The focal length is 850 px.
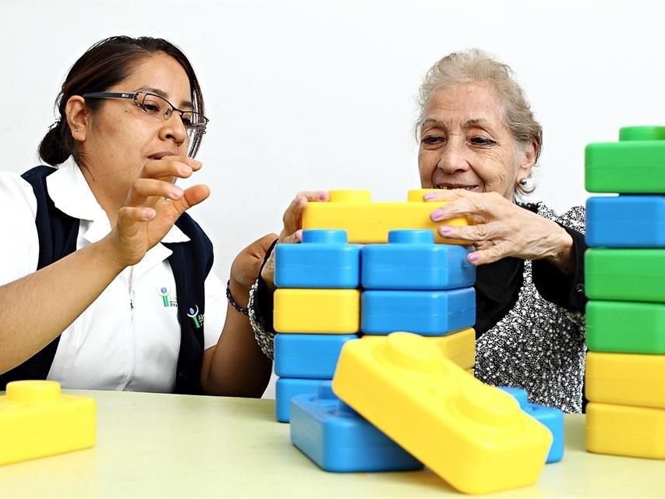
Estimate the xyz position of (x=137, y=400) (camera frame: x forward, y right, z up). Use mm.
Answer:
(1161, -265, -205)

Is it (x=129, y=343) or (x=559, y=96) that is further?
(x=559, y=96)

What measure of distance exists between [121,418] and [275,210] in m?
1.34

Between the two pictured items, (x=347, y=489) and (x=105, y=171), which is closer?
(x=347, y=489)

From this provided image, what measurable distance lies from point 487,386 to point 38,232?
1.10m

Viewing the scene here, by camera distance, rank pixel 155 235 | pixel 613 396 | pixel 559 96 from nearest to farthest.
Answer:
1. pixel 613 396
2. pixel 155 235
3. pixel 559 96

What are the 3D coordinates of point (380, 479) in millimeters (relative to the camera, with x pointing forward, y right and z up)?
(765, 43, -207)

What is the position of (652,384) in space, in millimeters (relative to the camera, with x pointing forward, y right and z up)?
(829, 312, -132)

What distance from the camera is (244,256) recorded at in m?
1.60

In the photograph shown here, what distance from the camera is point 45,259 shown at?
63.4 inches

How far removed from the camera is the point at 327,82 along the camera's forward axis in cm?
231

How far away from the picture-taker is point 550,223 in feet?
3.89

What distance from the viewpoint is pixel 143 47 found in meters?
1.86

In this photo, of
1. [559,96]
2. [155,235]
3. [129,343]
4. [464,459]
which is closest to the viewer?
[464,459]

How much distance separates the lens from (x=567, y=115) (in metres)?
2.20

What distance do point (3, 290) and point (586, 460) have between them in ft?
2.85

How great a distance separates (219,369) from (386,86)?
0.96m

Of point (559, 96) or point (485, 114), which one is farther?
point (559, 96)

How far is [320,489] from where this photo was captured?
0.73 metres

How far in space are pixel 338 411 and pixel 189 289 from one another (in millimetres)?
1039

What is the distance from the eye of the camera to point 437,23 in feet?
7.44

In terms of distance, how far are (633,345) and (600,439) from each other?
103 mm

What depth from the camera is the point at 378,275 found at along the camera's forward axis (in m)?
0.96
